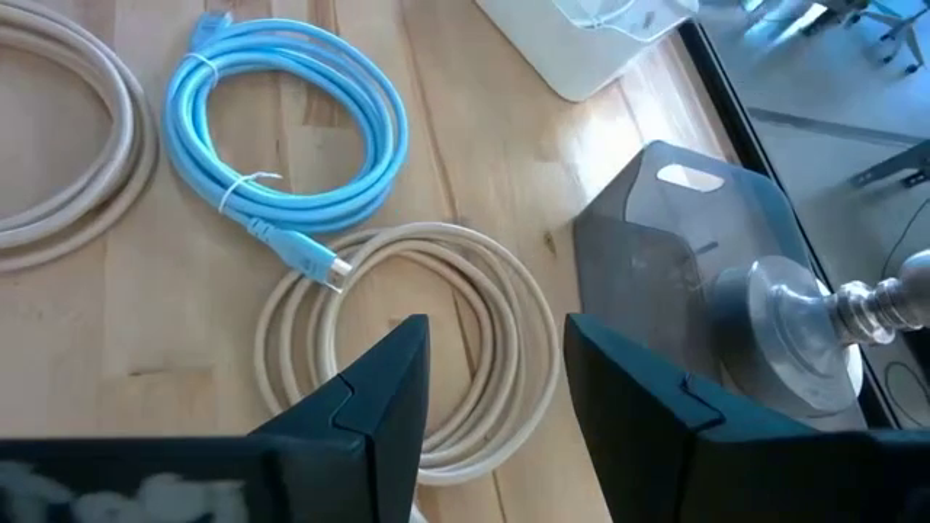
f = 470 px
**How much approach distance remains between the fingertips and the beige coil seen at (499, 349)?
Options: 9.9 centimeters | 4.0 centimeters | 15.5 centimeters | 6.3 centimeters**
15.5 centimeters

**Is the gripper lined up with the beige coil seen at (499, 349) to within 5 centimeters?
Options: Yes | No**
No

